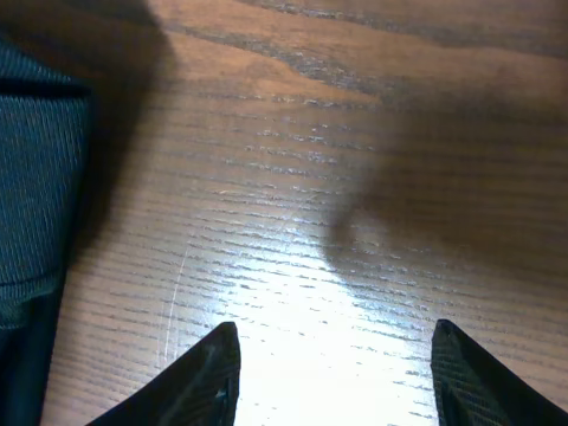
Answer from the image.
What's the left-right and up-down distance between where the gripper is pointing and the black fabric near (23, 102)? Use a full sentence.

The horizontal and vertical correction to target the black fabric near (23, 102) is 9.5cm to the left and 5.3cm up.

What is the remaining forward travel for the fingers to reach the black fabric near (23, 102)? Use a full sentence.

The forward offset of the black fabric near (23, 102) from the gripper's fingertips along the approach axis is 4.7cm.

